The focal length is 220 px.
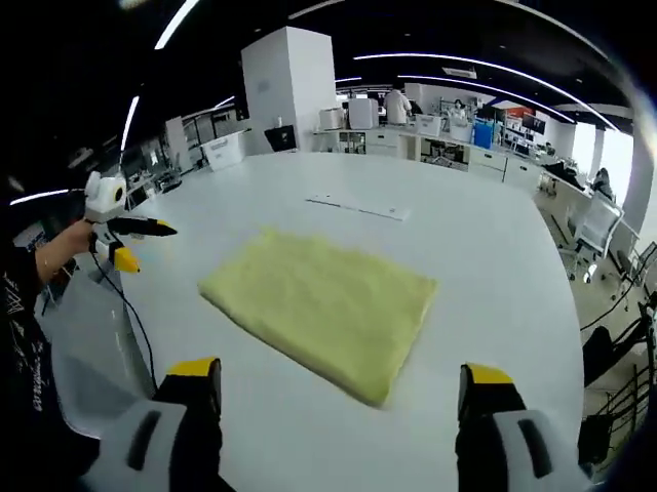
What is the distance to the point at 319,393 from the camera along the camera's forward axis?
21.1 centimetres

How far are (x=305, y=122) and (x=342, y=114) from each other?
1.799 ft

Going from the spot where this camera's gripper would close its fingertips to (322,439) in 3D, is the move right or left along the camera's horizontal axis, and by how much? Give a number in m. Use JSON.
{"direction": "left", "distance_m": 0.027}

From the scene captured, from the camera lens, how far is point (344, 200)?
58.6 centimetres

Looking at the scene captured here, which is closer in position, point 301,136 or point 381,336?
point 381,336

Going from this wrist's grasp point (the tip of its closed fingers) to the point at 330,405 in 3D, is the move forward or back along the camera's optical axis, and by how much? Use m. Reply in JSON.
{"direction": "forward", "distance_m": 0.072}

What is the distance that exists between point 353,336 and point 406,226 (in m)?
0.30

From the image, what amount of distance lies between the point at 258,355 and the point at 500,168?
7.726 ft

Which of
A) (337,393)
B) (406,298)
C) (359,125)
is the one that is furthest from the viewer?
(359,125)

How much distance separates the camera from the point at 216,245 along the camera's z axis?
1.533 ft

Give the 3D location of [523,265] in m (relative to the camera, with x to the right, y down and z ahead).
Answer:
(0.385, 0.006, 0.328)

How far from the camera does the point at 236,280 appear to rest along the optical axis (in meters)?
0.36

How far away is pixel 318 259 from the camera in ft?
1.26

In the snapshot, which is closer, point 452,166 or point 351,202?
point 351,202

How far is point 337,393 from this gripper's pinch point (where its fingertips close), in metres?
0.12

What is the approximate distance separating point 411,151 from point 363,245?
2.60 meters

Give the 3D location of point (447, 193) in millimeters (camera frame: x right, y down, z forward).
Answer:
(350, -224, 606)

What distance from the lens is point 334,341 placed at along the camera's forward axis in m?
0.26

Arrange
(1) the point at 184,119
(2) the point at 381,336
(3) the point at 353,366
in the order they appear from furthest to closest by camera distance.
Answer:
(1) the point at 184,119, (2) the point at 381,336, (3) the point at 353,366

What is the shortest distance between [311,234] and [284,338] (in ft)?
0.83

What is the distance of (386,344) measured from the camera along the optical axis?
25.1 cm

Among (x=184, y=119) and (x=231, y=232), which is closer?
(x=231, y=232)

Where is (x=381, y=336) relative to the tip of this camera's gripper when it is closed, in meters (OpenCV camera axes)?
(0.044, 0.038, 0.133)

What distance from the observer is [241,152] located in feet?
4.10

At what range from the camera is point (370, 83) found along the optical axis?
4.87m

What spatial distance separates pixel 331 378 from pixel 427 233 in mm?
351

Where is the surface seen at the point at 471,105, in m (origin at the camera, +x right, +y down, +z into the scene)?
(3.679, -4.352, 3.880)
